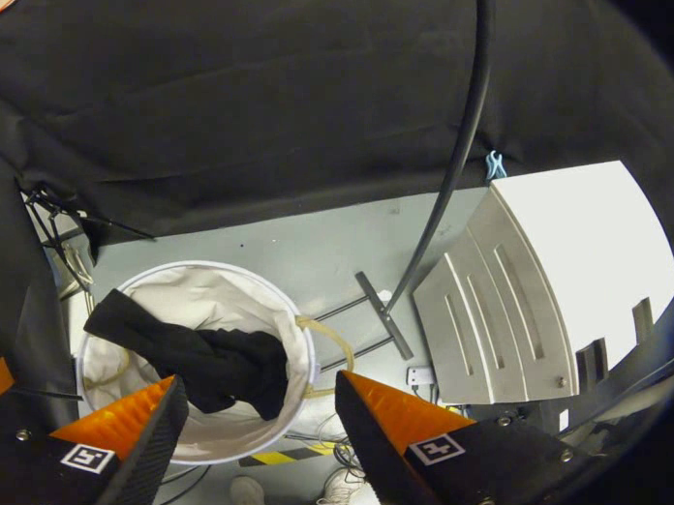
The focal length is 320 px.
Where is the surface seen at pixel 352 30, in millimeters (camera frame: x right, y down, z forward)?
(83, -566, 534)

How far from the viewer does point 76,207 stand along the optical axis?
72.1 centimetres

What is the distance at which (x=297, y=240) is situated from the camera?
1143mm

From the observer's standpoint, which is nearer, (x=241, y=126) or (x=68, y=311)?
(x=241, y=126)

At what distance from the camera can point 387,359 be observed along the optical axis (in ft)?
3.203

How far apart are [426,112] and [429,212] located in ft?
1.596

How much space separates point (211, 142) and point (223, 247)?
20.37 inches

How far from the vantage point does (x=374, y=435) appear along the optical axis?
97 millimetres

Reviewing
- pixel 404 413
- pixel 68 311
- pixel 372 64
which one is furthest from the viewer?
pixel 68 311

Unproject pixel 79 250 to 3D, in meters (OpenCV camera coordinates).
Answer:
(-0.998, 0.002, 0.903)

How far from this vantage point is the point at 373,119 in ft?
2.634

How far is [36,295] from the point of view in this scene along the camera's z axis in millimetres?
724

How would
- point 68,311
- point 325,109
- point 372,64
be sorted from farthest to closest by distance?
point 68,311, point 325,109, point 372,64

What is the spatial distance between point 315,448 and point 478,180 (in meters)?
1.268

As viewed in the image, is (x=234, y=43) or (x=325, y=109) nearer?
(x=234, y=43)

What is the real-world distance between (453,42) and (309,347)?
913mm

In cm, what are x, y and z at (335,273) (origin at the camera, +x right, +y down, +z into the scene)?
(-0.3, 8.3, 109.2)

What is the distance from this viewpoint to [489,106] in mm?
845

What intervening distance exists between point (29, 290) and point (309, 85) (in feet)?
4.043

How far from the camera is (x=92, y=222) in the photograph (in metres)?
0.812

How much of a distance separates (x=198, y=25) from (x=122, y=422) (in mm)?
712

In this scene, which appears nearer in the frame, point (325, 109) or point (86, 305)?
point (325, 109)

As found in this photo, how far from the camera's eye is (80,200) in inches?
28.25
